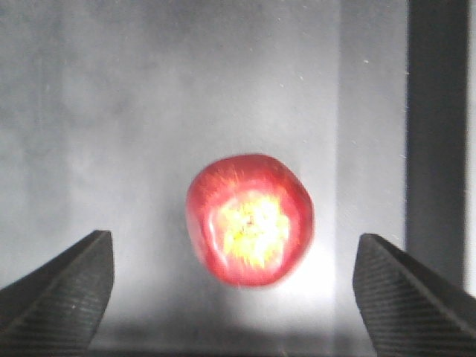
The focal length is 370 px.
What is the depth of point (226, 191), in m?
0.19
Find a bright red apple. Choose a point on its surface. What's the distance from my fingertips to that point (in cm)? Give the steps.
Where the fingertips would meet: at (239, 258), depth ≈ 12.0 cm
Bright red apple: at (250, 216), depth ≈ 18.1 cm
Ahead = object depth − fingertip depth = 18.1 − 12.0 = 6.1 cm
Right of the fingertips ≈ 0.5 cm
Down from the fingertips ≈ -0.6 cm
Total distance = √(ahead² + right² + down²) = √(6.1² + 0.5² + (-0.6)²) = 6.1 cm
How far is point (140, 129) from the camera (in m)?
0.26
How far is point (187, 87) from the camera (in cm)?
25.7
